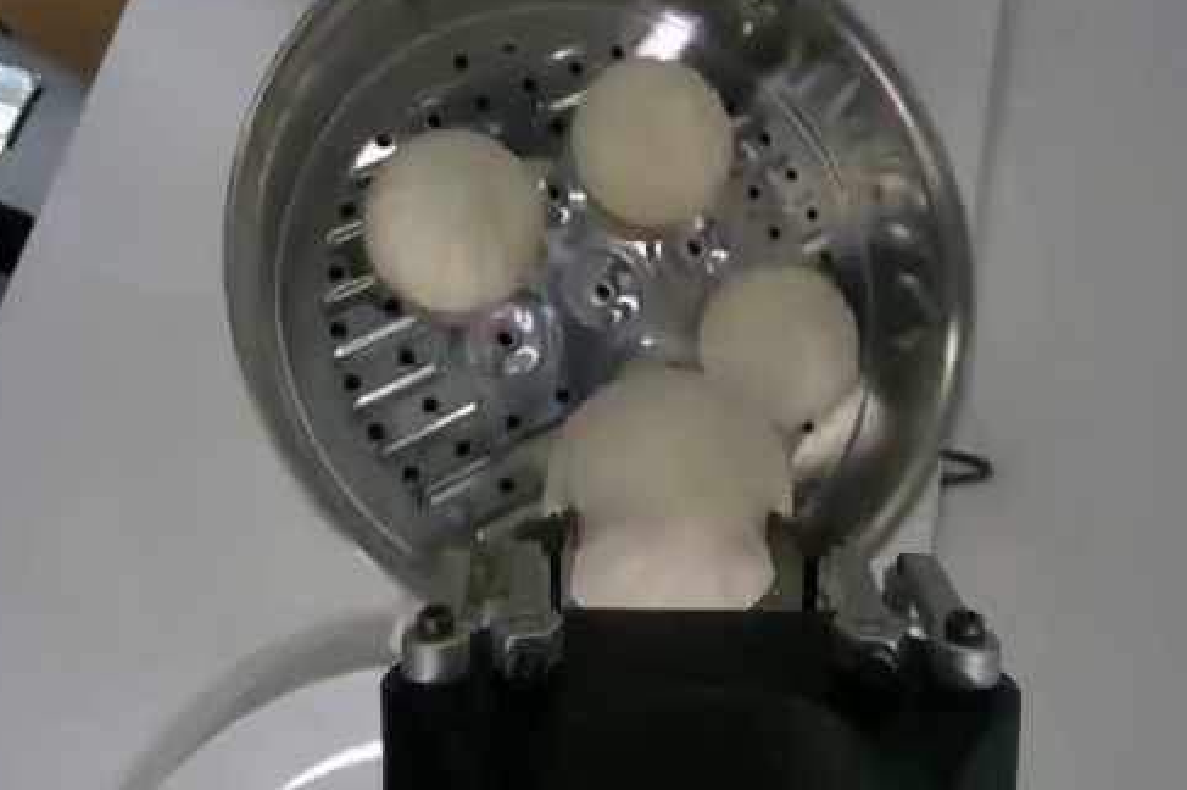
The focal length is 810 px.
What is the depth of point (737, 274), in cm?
39.8
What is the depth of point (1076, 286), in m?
0.638
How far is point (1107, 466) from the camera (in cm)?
61.9
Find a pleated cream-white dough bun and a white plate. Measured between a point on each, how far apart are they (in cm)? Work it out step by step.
Pleated cream-white dough bun: at (457, 206), depth ~ 33.6 cm
White plate: at (303, 744), depth ~ 43.2 cm
Difference across the image ~ 29.2 cm
Depth difference = 43.2 - 33.6 = 9.6 cm
Total distance = sqrt(difference across the image**2 + depth difference**2) = sqrt(29.2**2 + 9.6**2) = 30.7 cm
